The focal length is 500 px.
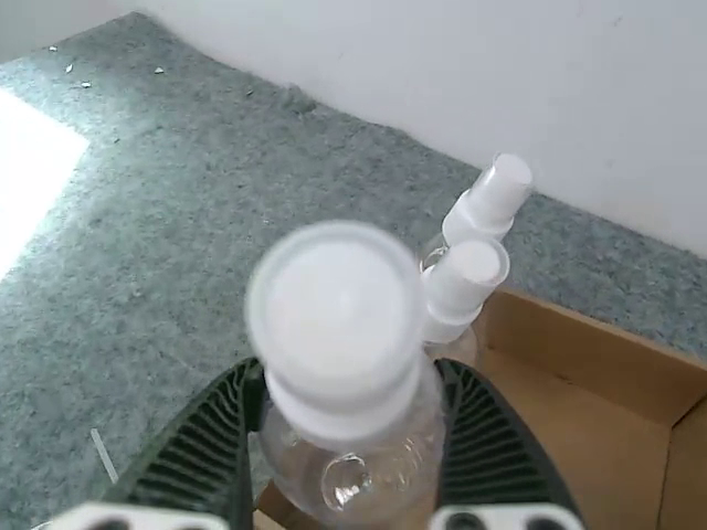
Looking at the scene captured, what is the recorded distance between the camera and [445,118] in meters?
0.448

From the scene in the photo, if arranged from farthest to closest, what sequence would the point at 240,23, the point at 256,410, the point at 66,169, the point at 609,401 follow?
1. the point at 240,23
2. the point at 66,169
3. the point at 609,401
4. the point at 256,410

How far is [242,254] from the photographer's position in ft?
1.089

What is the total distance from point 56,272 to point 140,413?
5.02 inches

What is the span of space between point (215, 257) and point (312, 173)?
0.130 meters

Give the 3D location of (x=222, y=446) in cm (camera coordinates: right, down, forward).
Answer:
(-2.6, 3.3, 9.3)

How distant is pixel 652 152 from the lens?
0.362 m

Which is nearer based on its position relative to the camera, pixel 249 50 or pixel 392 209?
pixel 392 209

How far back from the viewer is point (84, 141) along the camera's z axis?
41.6cm

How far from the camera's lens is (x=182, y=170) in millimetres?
391

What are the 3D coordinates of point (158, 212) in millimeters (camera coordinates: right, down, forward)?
(-148, -39, 360)

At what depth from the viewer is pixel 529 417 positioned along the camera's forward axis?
28.3 cm

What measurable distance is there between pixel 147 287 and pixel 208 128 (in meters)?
0.200

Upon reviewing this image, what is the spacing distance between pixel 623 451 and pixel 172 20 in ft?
2.019

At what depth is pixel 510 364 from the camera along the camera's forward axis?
1.006ft

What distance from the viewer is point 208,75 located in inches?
20.22

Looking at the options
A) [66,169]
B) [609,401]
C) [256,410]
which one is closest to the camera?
[256,410]

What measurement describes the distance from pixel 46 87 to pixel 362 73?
0.975 ft

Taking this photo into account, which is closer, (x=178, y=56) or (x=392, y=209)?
(x=392, y=209)

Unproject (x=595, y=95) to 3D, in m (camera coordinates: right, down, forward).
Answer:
(0.167, -0.123, 0.360)

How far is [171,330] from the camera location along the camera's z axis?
11.56 inches

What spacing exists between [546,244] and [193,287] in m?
0.259

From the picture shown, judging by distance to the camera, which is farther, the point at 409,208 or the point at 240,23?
the point at 240,23
